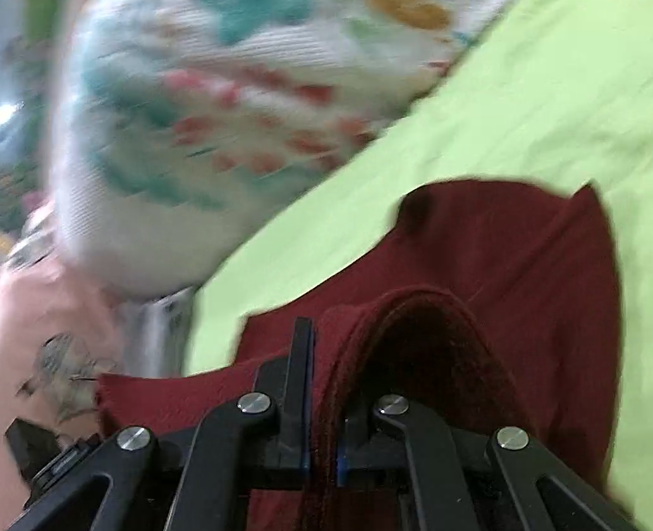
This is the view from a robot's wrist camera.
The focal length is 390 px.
- Now find how far the spot at x=234, y=118 is from the spot at x=317, y=173. Give it in meters. Format: JSON
- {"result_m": 0.125}
- Relative to the camera, is the spot at x=476, y=76 farther off than the spot at x=14, y=151? Format: JSON
- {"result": false}
- Range to the spot at x=234, y=118? Give it in meters. Format: JSON
- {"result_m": 0.414}
- From this vantage point, how far off is the spot at x=207, y=280? Give it in meters. Format: JSON
- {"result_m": 0.716}
- Give the depth of the spot at x=317, y=173 relative to the camera. Give it in meters. Format: JSON
- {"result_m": 0.481}
- I want to know how far the spot at x=583, y=7 is from the camera. Give it in meters. Format: JSON
- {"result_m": 0.195}
